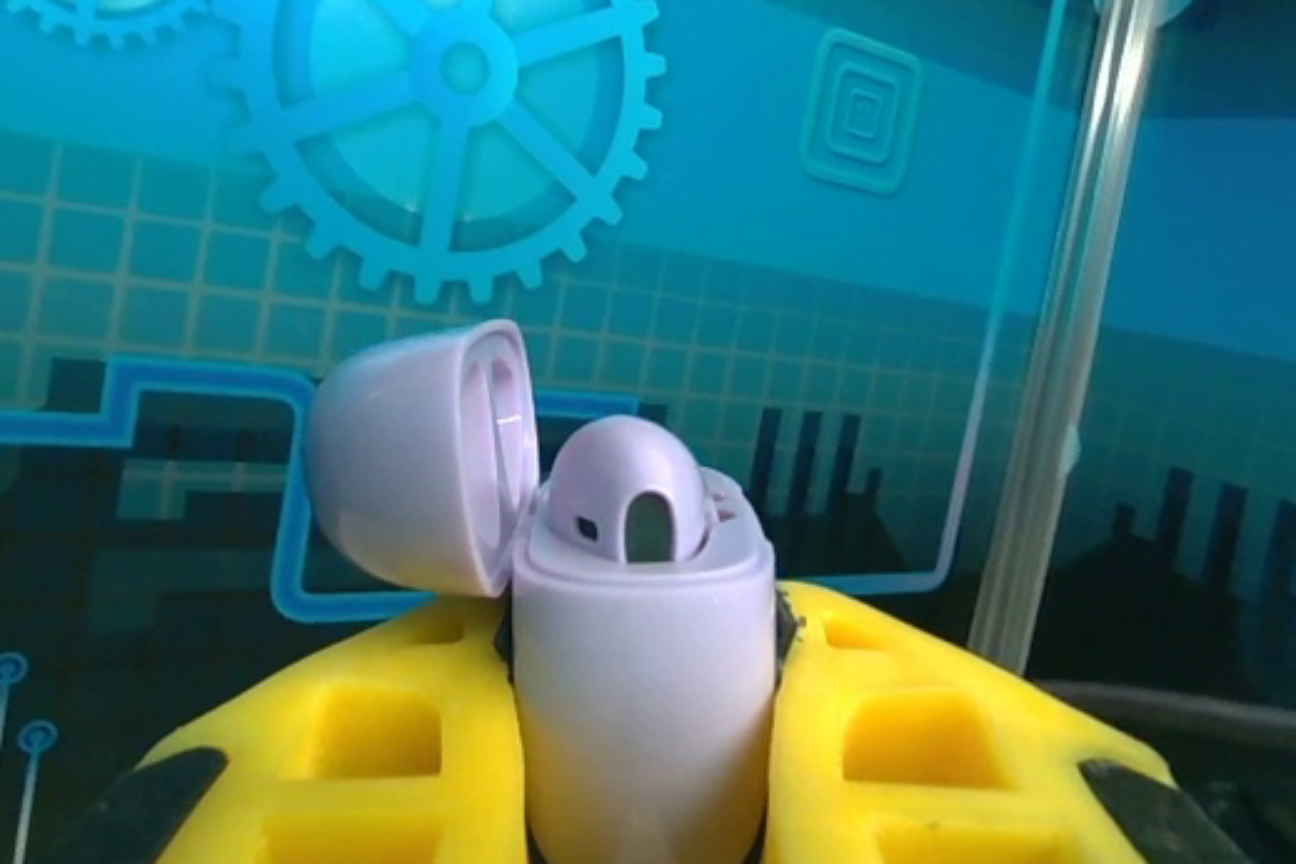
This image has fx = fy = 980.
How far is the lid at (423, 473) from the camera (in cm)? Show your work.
Physical size ≈ 1.9 cm
Edge pixels: (409, 340), (437, 590)
Size in pixels = √((437 − 409)² + (590 − 340)²) = 252 px
Distance = focal length × physical size / size in pixels = 980 × 1.9 / 252 = 7.4 cm
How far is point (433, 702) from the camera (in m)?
0.068
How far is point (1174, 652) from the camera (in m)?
0.798
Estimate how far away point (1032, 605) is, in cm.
89.9
